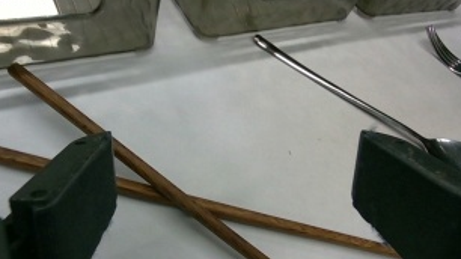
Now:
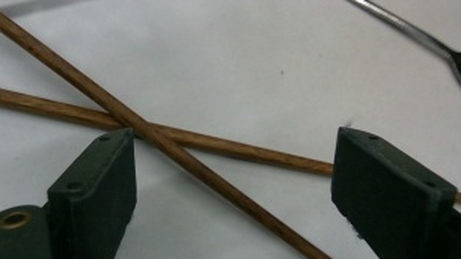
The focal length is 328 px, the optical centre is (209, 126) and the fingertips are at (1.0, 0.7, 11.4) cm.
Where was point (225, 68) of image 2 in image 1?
[243, 148]
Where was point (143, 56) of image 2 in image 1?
[174, 135]
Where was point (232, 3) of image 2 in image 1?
[245, 94]
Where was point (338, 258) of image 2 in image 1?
out of view
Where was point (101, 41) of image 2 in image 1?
[138, 121]
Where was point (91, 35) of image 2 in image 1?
[128, 116]
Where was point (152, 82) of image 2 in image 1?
[184, 158]
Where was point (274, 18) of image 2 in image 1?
[280, 107]
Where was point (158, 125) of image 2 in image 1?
[192, 196]
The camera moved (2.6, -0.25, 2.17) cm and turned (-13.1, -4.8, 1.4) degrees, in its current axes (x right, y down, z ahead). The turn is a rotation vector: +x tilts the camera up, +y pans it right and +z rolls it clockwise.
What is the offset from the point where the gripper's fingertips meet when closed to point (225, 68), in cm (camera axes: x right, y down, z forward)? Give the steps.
In image 1: (243, 148)
Lens distortion: small
With the camera's turn undone = (243, 148) rotated by (13.1, 4.8, -1.4) degrees = (271, 71)
Parallax in x = 271 - 225 = 46 px
Pixels from centre = 271 - 209 = 62 px
Depth = (focal length * move right - pixels from centre * move ahead) / parallax = (328 * 2.6 - 62 * 2.17) / 46 = (852.8 - 134.54) / 46 = 718.26 / 46 = 15.6 cm
Right of the camera = (x - centre x) * depth / focal length = (225 - 209) * 15.6 / 328 = 0.8 cm
Down from the camera = (y - centre y) * depth / focal length = (68 - 126) * 15.6 / 328 = -2.8 cm
From the fingertips = (right, down, depth) - fingertips = (0.8, -2.8, 15.6) - (1.0, 0.7, 11.4) = (-0.2, -3.5, 4.2) cm
Would closing now pinch that exact spot? no
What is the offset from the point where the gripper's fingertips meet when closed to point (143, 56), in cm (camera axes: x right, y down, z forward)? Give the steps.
In image 1: (174, 135)
Lens distortion: small
With the camera's turn undone = (174, 135) rotated by (13.1, 4.8, -1.4) degrees = (201, 60)
Parallax in x = 201 - 143 = 58 px
Pixels from centre = 201 - 209 = -8 px
Depth = (focal length * move right - pixels from centre * move ahead) / parallax = (328 * 2.6 - (-8) * 2.17) / 58 = (852.8 - (-17.36)) / 58 = 870.16 / 58 = 15.0 cm
Right of the camera = (x - centre x) * depth / focal length = (143 - 209) * 15.0 / 328 = -3.0 cm
Down from the camera = (y - centre y) * depth / focal length = (56 - 126) * 15.0 / 328 = -3.2 cm
From the fingertips = (right, down, depth) - fingertips = (-3.0, -3.2, 15.0) - (1.0, 0.7, 11.4) = (-4.0, -3.9, 3.6) cm
Would closing now pinch that exact spot? no
